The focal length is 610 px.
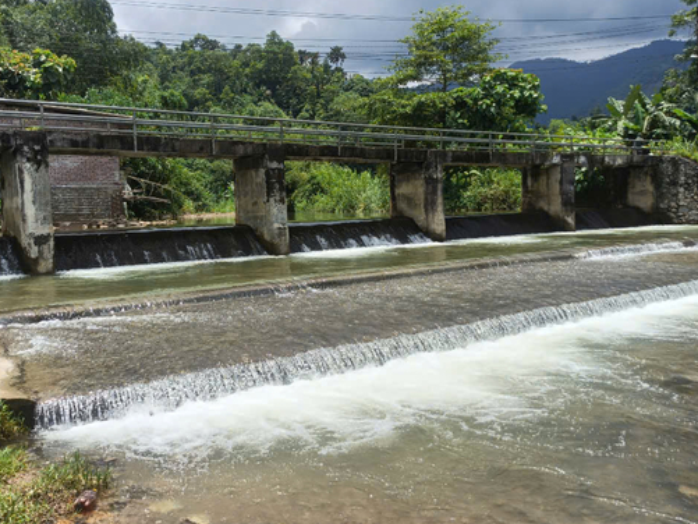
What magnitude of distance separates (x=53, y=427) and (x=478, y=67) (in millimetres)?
28835

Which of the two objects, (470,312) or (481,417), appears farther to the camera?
(470,312)

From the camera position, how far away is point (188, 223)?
93.2 feet

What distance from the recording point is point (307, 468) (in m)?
4.24

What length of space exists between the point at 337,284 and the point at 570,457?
603cm

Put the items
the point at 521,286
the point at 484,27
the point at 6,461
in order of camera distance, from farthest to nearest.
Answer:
the point at 484,27 > the point at 521,286 > the point at 6,461

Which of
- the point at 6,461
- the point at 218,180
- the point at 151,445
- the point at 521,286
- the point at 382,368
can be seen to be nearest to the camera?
the point at 6,461

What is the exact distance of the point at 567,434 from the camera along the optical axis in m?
4.97

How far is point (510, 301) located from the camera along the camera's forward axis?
9318 millimetres

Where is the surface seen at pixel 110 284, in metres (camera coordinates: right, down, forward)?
(-4.52, 0.43, 11.34)

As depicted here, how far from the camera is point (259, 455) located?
445 cm

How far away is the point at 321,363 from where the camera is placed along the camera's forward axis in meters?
6.42

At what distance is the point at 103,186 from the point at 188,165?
20.3 m

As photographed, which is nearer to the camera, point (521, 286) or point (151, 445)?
point (151, 445)

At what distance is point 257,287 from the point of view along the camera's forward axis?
945 centimetres

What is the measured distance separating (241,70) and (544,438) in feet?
226

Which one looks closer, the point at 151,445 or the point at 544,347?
the point at 151,445

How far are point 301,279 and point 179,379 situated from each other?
479cm

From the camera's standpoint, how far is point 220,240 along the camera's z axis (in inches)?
643

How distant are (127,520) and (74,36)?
4628cm

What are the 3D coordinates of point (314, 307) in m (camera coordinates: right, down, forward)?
(-0.50, 0.64, 8.66)

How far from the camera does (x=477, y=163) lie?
22876 mm

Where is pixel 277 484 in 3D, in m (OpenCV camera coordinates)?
(-0.46, 1.43, 3.98)
